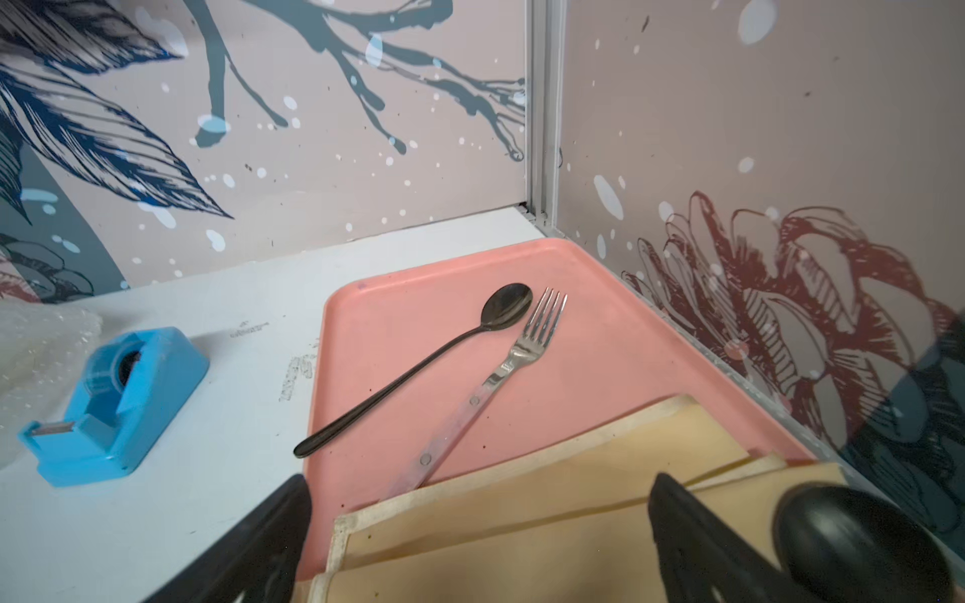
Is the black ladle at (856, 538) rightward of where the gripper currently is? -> yes
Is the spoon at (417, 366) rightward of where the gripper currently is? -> no
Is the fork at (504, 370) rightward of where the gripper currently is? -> yes
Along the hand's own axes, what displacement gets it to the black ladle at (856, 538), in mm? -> right: 161mm, then down: 62mm, then forward: 25mm
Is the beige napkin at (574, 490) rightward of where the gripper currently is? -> yes
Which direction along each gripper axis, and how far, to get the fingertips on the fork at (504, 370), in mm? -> right: 18mm, then down: 69mm, then forward: 141mm
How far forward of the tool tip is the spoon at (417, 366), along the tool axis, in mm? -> 150mm
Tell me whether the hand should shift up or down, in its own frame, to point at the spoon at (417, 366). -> down
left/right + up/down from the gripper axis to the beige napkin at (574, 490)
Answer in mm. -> right: 50mm, then down: 78mm
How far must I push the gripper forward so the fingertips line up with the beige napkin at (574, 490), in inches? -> 2.2in
